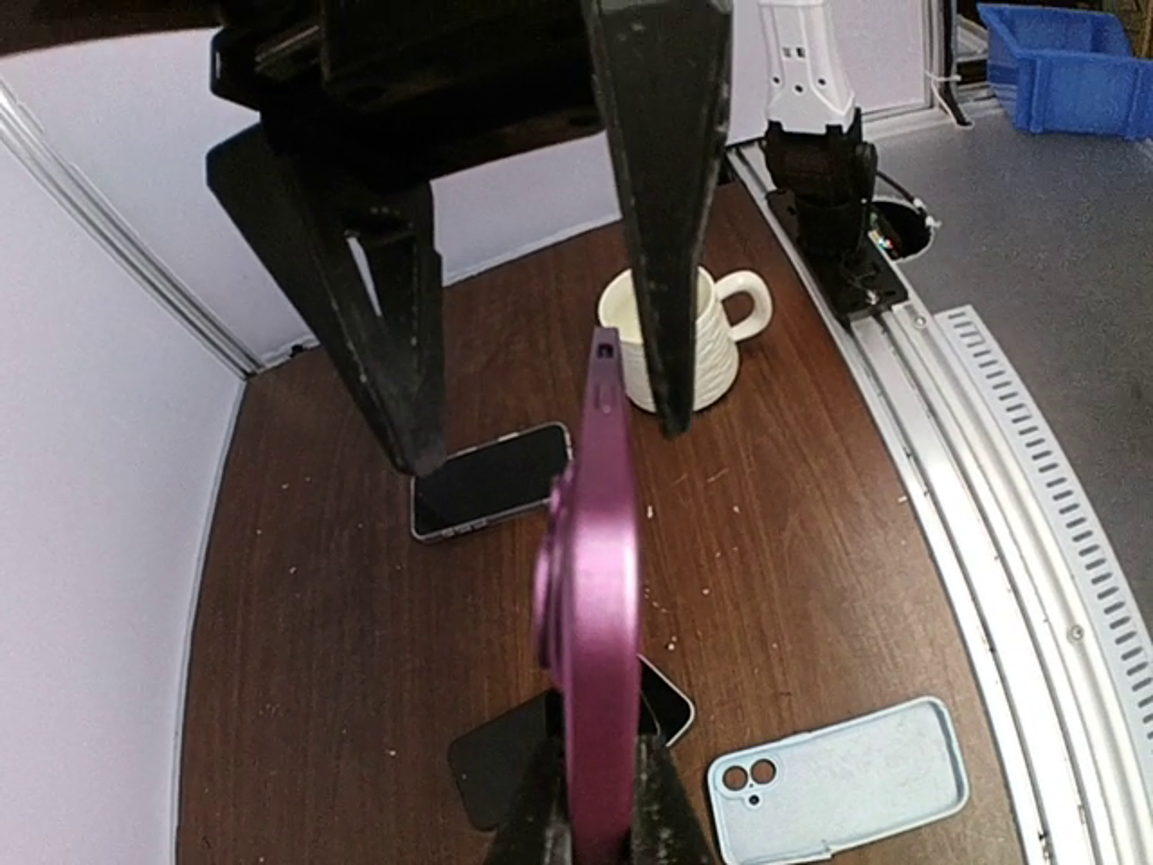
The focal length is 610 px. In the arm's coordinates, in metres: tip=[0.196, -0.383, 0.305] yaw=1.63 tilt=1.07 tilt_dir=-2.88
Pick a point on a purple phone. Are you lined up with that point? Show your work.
Purple phone: pixel (586, 593)
Going straight down, the gripper lands at: (764, 795)
Error right in the image ≈ 0.016 m, ignoring height (the point only appears left of the landing spot because of the viewpoint)
Error up in the image ≈ 0.012 m
Image right, in the arm's axes = (cos(yaw), sin(yaw)) = (cos(1.63), sin(1.63)) = (-0.059, 0.998)
Image up, in the arm's axes = (-sin(yaw), cos(yaw)) = (-0.998, -0.059)
Move = error right × image right + error up × image up = 0.016 × (-0.059, 0.998) + 0.012 × (-0.998, -0.059) = (-0.013, 0.015) m
New position = tip + move = (0.196, -0.383) + (-0.013, 0.015) = (0.183, -0.368) m
Length of the move = √((-0.013)² + 0.015²) = 0.01985 m
Lined up (within 0.02 m)? 0.01985 < 0.02, so yes
